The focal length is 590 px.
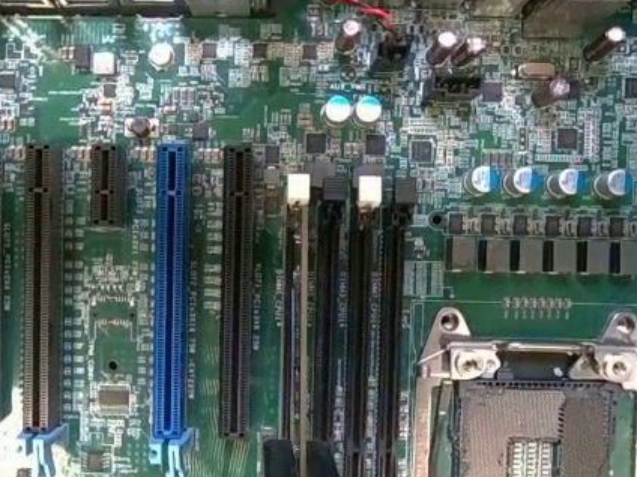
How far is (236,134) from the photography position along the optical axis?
189 millimetres

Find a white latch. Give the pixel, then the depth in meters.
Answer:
(296,189), 0.172 meters

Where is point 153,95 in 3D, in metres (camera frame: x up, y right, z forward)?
(0.046, -0.053, 0.187)

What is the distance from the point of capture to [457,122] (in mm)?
196

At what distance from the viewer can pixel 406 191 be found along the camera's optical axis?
0.577 ft

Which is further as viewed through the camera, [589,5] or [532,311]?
[532,311]

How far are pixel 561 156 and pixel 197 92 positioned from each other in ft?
0.385

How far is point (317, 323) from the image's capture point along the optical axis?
187mm

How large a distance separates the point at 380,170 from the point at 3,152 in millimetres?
120

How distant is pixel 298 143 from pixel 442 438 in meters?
0.105

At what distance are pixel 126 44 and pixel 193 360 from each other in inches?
4.08

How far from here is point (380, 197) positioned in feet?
0.571

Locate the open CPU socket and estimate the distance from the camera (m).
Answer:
(540, 437), 0.192 m

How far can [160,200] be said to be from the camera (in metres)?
0.179

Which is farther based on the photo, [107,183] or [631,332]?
[631,332]

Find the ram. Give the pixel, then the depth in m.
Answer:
(296,338), 0.186 m

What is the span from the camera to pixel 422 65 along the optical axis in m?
0.195

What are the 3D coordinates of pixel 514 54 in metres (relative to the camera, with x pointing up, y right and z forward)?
(0.058, 0.061, 0.198)

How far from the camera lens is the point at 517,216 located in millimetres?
196

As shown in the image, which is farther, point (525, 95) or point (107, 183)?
point (525, 95)
